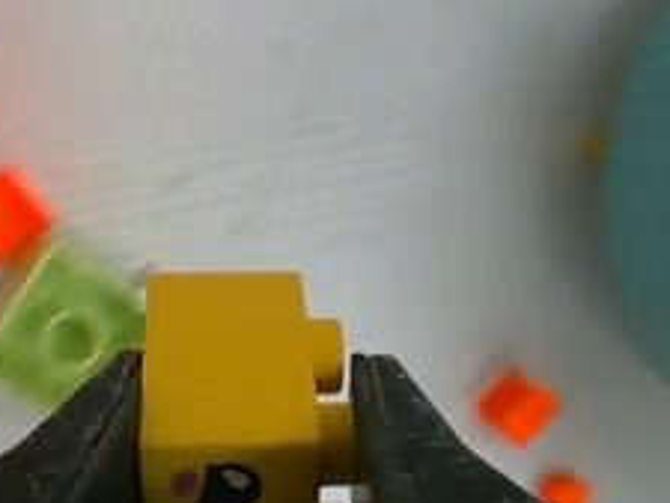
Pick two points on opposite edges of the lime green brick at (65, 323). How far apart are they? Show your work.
True size ≈ 3.2 cm
Opposite edges: (29, 397), (97, 262)
Size in the image = √((97 − 29)² + (397 − 262)²) = 151 px
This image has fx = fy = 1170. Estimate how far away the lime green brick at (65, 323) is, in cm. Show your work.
Depth = focal length × true size / size in the image = 1170 × 3.2 / 151 = 24.8 cm
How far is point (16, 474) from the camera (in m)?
0.101
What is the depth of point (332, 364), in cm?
13.7
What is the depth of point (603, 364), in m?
0.316
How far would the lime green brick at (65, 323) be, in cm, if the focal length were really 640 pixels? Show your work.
Depth = focal length × true size / size in the image = 640 × 3.2 / 151 = 13.6 cm
